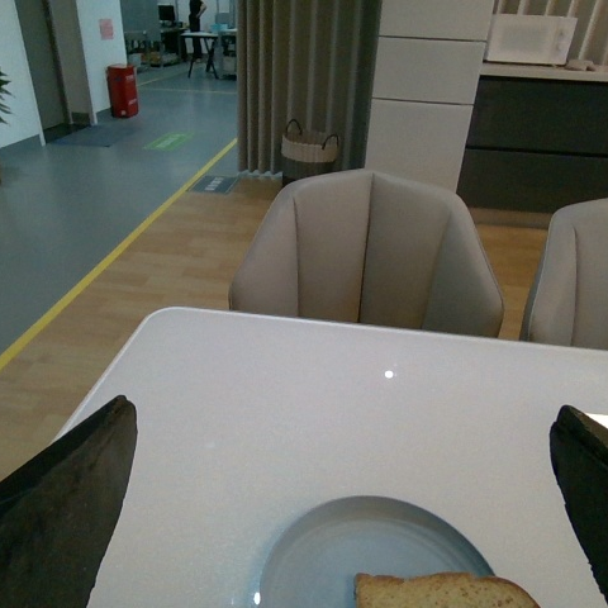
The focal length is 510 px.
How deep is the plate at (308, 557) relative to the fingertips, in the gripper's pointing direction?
0.200 metres

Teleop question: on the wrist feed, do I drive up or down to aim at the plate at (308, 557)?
down

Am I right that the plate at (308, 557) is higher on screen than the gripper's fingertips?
no

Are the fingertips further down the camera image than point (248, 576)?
no

